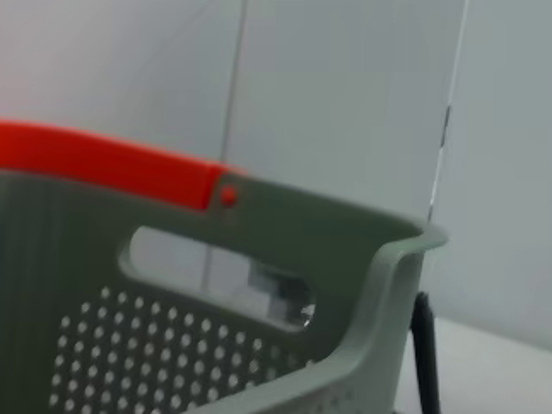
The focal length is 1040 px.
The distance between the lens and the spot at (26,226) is 53 cm.
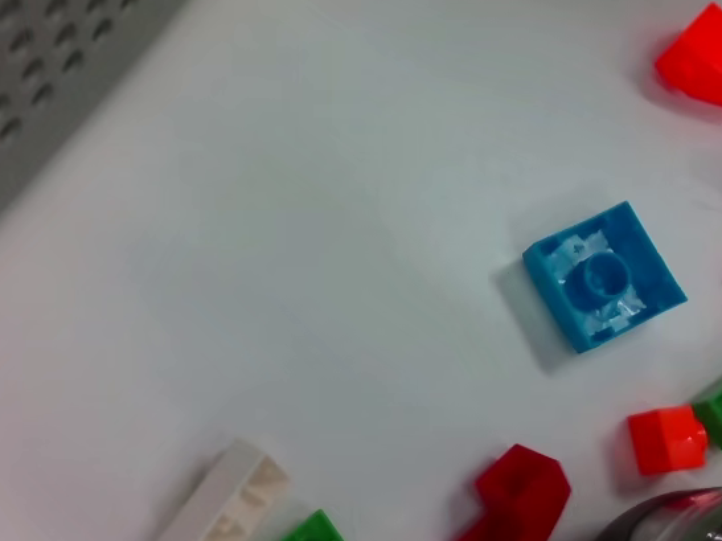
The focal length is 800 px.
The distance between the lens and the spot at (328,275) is 22 cm.
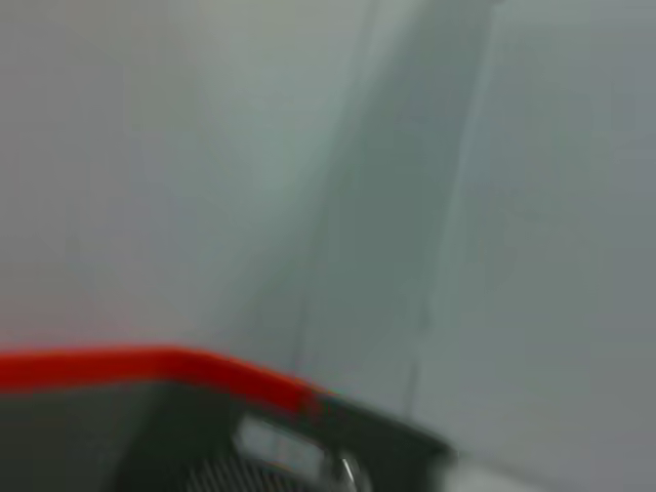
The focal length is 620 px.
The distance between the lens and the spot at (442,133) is 84 cm.
